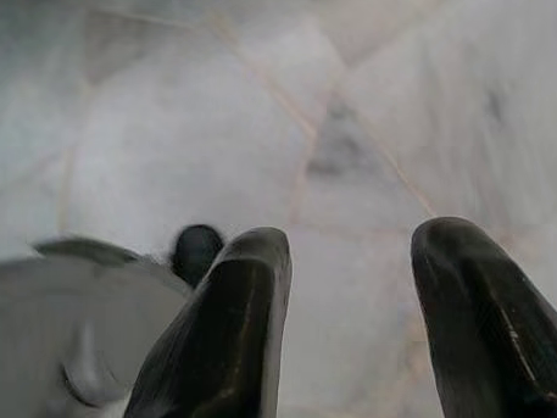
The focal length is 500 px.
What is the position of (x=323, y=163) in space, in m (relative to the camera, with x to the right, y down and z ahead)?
(0.060, -0.059, 0.642)

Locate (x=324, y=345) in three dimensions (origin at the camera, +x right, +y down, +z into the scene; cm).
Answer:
(6.1, 17.7, 63.8)

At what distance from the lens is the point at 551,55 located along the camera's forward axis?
64.2 cm

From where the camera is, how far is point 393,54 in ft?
2.11

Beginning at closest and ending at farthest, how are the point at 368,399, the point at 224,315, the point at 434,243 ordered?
the point at 224,315, the point at 434,243, the point at 368,399

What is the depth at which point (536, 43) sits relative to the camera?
25.30 inches

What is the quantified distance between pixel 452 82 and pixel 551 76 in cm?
14.1

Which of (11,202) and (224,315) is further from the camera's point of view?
(11,202)

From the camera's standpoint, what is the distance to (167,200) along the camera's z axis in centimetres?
64.4

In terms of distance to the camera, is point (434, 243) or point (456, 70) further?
point (456, 70)

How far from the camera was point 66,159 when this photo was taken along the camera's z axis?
2.126 feet

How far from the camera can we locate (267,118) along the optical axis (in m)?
0.64

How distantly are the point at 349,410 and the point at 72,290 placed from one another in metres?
0.48

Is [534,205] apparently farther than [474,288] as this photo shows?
Yes

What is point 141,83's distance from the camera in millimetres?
647

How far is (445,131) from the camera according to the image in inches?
25.17

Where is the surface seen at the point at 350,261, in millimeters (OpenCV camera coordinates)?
(95, 68, 639)

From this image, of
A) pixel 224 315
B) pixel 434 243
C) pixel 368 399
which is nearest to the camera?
pixel 224 315

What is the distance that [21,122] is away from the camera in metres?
0.65

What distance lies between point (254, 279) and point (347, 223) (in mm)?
577

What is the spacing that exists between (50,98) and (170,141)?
0.16 meters

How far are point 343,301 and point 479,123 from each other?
30.0 cm

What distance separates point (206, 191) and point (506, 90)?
42.4cm
